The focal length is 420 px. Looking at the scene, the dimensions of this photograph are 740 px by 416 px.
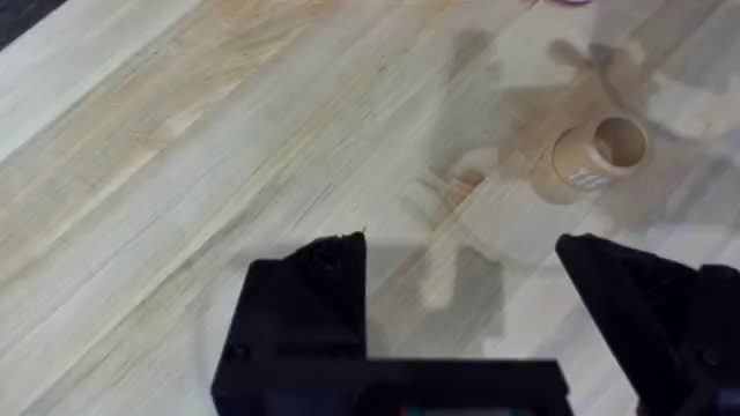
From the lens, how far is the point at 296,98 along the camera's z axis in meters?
0.40

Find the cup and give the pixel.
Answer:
[596, 156]

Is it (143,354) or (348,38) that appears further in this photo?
(348,38)

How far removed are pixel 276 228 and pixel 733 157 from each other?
446mm

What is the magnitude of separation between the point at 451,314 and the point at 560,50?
28.5 cm

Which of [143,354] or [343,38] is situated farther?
[343,38]

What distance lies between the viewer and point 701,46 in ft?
1.41

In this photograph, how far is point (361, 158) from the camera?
39.6 cm

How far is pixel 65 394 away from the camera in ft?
1.15

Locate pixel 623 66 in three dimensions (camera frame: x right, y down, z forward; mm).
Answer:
(258, -146, 423)

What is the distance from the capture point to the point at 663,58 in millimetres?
426

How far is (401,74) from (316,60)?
0.08 meters

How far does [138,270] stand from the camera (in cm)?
36.9

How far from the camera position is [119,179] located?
0.38 metres

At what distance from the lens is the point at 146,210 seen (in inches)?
14.92

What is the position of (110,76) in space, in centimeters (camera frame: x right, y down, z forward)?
(-24.3, -12.8, 39.9)

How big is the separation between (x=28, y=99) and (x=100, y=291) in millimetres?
194

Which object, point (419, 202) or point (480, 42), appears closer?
point (419, 202)
